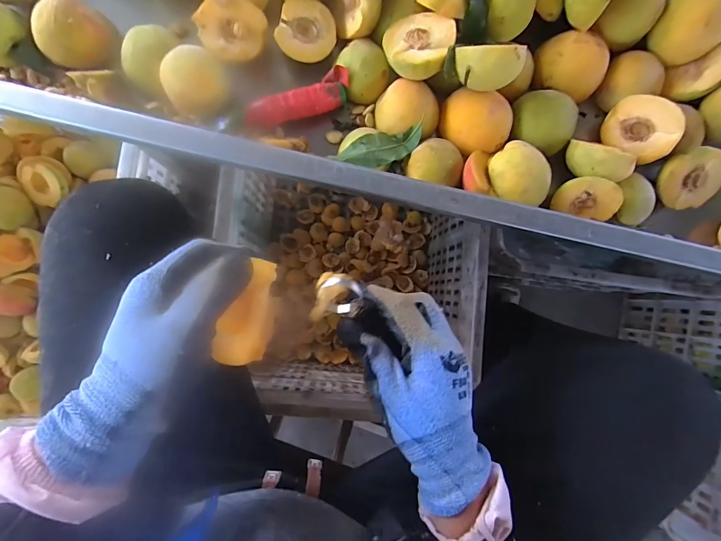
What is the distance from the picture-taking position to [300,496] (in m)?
0.30

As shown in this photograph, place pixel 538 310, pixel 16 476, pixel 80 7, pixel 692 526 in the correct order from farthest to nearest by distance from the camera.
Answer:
1. pixel 538 310
2. pixel 692 526
3. pixel 80 7
4. pixel 16 476

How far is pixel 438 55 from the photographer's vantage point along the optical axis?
1.026 ft

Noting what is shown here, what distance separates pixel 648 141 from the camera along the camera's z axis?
352 millimetres

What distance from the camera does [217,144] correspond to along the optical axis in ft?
0.99

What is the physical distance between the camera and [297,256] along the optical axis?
0.73 meters

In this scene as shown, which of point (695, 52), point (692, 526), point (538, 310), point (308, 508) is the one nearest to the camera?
point (308, 508)

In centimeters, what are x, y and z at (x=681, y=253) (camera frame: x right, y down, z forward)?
(28.9, -1.5, 32.7)

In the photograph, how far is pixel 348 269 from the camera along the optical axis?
73.6 centimetres

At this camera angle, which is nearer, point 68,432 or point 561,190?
point 68,432

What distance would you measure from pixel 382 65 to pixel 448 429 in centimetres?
31.5

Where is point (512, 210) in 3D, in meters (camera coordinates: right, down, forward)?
(0.130, -0.051, 0.309)

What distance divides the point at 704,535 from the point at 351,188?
765mm

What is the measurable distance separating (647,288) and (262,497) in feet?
1.94

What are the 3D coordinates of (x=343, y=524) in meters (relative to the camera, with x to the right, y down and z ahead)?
(-0.014, 0.202, 0.289)

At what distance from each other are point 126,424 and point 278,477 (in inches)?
6.61

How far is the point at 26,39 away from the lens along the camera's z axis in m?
0.32

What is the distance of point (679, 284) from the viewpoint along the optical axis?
540 mm

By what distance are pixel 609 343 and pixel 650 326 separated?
0.54m

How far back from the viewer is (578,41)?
0.35m

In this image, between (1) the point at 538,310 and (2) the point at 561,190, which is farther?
(1) the point at 538,310

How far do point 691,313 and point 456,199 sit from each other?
693 millimetres

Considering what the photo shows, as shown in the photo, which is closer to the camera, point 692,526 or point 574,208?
point 574,208
